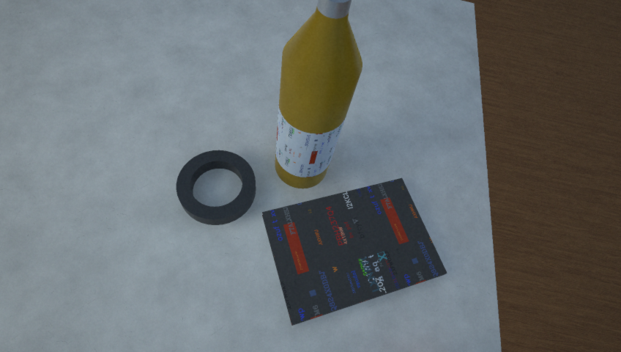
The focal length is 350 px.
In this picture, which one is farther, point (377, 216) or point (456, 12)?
point (456, 12)

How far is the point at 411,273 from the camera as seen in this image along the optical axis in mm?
504

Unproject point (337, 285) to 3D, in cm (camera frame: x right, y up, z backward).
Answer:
(3.8, -15.2, -48.3)

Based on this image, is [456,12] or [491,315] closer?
[491,315]

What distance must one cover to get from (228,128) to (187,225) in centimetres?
18.0

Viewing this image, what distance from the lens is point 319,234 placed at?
0.514m

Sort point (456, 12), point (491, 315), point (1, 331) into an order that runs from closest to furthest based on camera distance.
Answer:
point (1, 331)
point (491, 315)
point (456, 12)

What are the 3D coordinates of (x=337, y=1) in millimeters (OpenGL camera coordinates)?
(24, 151, -302)

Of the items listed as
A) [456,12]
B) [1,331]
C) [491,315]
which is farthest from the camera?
[456,12]

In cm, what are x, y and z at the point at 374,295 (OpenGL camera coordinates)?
(8.9, -16.6, -48.2)

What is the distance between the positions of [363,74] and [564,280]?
1.214 meters

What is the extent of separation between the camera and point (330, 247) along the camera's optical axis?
19.96 inches

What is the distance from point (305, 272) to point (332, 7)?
336 millimetres

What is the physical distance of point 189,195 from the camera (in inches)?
19.92

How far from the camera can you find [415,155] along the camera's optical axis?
0.618 meters

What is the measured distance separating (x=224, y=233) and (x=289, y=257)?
4.06 inches

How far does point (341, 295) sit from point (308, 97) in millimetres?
273

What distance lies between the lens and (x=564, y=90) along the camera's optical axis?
1808 mm

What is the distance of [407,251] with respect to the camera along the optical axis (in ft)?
1.702

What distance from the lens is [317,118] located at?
397 millimetres

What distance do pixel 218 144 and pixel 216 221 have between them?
0.143m

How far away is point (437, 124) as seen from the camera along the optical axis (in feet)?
2.159

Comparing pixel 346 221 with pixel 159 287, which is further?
pixel 346 221
